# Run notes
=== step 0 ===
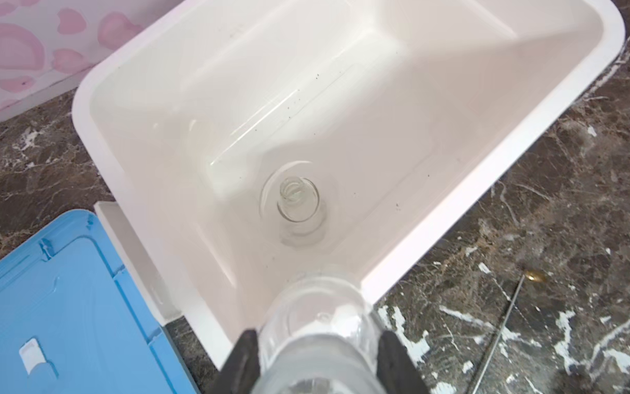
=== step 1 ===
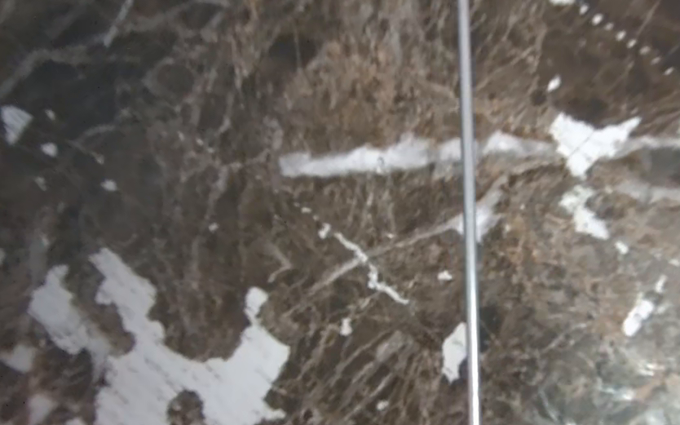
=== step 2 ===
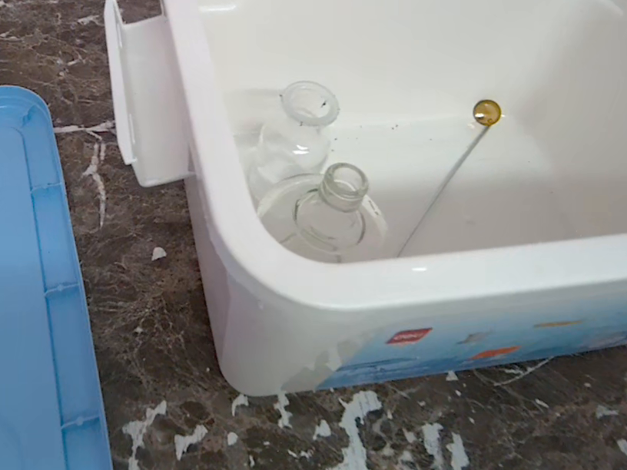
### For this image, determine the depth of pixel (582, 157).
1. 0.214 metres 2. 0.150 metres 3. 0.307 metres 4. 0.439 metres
4. 0.439 metres

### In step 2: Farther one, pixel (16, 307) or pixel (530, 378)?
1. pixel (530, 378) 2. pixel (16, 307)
1. pixel (530, 378)

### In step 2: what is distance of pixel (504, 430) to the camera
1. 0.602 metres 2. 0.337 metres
2. 0.337 metres

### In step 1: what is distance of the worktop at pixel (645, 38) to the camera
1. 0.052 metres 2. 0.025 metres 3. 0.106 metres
3. 0.106 metres

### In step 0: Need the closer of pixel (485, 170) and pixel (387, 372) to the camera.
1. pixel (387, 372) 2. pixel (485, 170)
1. pixel (387, 372)

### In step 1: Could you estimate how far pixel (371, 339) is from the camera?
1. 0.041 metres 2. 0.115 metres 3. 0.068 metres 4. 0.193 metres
2. 0.115 metres

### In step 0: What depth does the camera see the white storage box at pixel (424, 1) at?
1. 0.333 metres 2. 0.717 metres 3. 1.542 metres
1. 0.333 metres

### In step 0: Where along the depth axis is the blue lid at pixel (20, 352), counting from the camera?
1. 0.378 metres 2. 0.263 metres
1. 0.378 metres

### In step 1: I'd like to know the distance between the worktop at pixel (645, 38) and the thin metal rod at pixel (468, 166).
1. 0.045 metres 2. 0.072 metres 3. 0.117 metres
1. 0.045 metres

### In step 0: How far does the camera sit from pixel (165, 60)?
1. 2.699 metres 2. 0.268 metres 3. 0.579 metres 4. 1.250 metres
2. 0.268 metres

